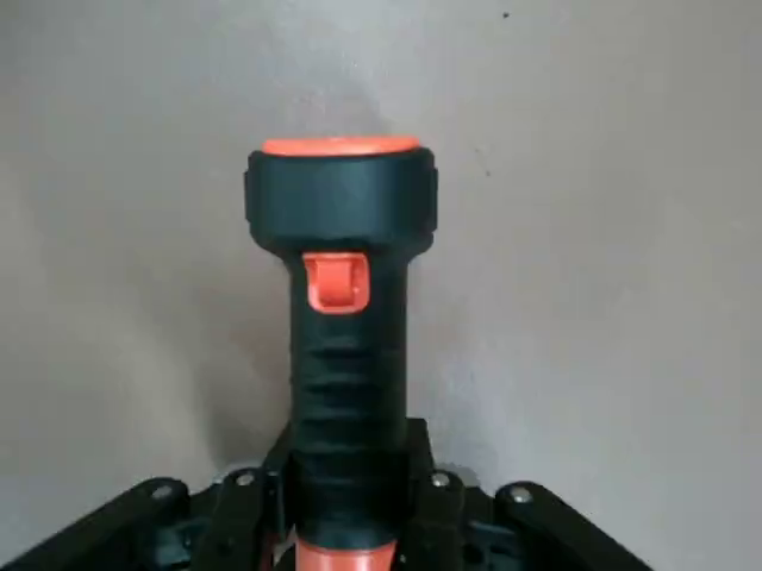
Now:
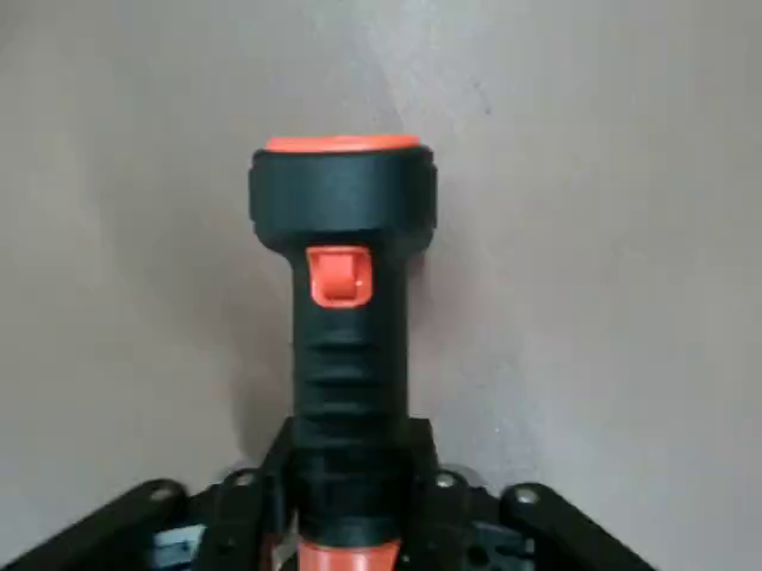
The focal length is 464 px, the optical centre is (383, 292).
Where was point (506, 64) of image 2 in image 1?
[501, 133]
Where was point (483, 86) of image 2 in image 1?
[481, 153]
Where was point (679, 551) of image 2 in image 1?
[674, 540]
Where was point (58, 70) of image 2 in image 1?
[60, 165]
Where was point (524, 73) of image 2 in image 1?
[517, 139]
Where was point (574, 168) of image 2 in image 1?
[567, 222]
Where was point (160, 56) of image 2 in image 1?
[165, 144]
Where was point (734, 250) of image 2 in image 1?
[705, 281]
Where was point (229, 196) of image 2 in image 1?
[247, 274]
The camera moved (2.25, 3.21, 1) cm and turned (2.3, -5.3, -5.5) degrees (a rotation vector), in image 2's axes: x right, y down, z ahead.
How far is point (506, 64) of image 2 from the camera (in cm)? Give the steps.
Match in image 1: (501, 133)
Lens distortion: small
Without the rotation = (501, 133) rotated by (-2.3, 5.3, 5.5) degrees = (560, 163)
Shift in y = 163 - 64 = 99 px
Pixels from centre = 163 - 292 = -129 px
Depth = (focal length · move down - pixels from centre · move ahead) / shift = (464 · 3.21 - (-129) · 1) / 99 = (1489.44 - (-129)) / 99 = 1618.44 / 99 = 16.3 cm
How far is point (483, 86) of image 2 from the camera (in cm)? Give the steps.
Match in image 1: (481, 153)
Lens distortion: small
Without the rotation = (481, 153) rotated by (-2.3, 5.3, 5.5) degrees = (538, 182)
Shift in y = 182 - 86 = 96 px
Pixels from centre = 182 - 292 = -110 px
Depth = (focal length · move down - pixels from centre · move ahead) / shift = (464 · 3.21 - (-110) · 1) / 96 = (1489.44 - (-110)) / 96 = 1599.44 / 96 = 16.7 cm
